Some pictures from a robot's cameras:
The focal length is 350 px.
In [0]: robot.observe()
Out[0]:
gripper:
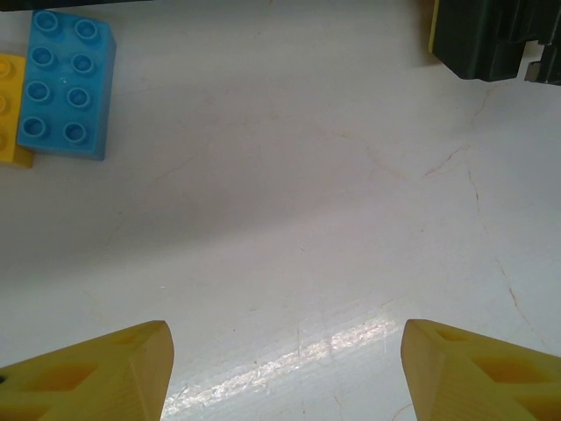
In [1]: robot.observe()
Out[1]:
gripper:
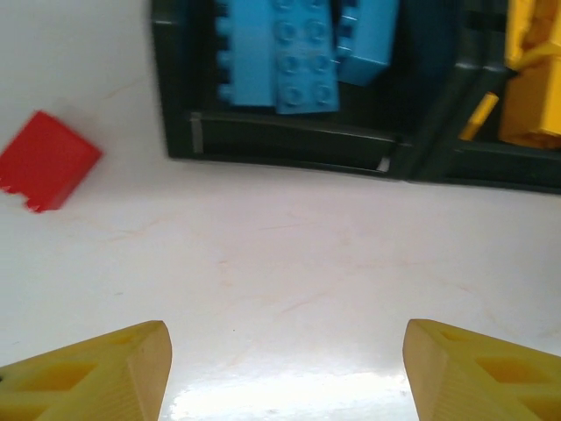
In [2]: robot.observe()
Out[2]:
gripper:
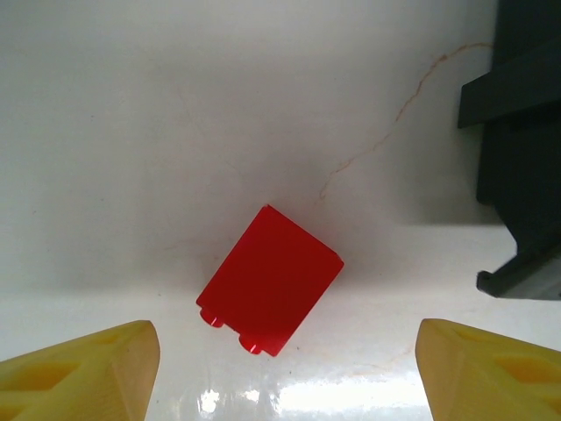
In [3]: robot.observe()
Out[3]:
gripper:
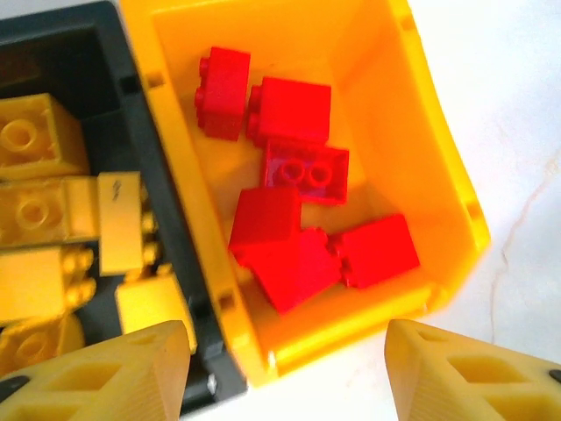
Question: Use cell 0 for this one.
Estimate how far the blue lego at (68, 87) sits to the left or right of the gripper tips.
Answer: left: 3.9 inches

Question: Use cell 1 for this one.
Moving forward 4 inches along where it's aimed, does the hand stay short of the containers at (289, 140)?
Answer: no

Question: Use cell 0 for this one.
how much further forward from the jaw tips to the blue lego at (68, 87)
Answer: 3.8 inches

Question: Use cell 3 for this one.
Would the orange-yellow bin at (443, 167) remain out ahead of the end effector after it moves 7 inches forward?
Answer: no

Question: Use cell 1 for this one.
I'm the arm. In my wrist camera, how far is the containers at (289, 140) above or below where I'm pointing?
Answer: up: 1.3 inches

